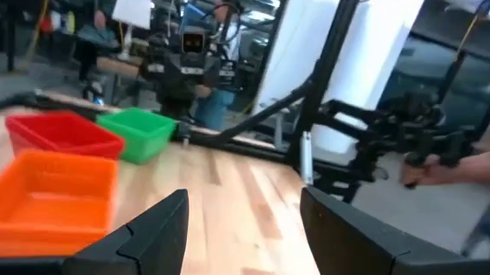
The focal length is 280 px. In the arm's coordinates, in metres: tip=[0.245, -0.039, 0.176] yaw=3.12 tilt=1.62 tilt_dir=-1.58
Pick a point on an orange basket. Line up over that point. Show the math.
Orange basket: pixel (39, 215)
Going straight down, the gripper lands: below the picture
Error right in the picture ≈ -0.184 m
Error up in the picture ≈ 0.205 m
Picture right, in the arm's axes = (cos(yaw), sin(yaw)) = (cos(3.12), sin(3.12)) = (-1.000, 0.022)
Picture up, in the arm's axes = (-sin(yaw), cos(yaw)) = (-0.022, -1.000)
Move = error right × picture right + error up × picture up = -0.184 × (-1.000, 0.022) + 0.205 × (-0.022, -1.000) = (0.179, -0.209) m
New position = tip + move = (0.245, -0.039) + (0.179, -0.209) = (0.424, -0.248) m
Distance to move = √(0.179² + (-0.209)²) = 0.275 m
Lined up before moving (within 0.02 m)? 0.275 ≥ 0.02, so no
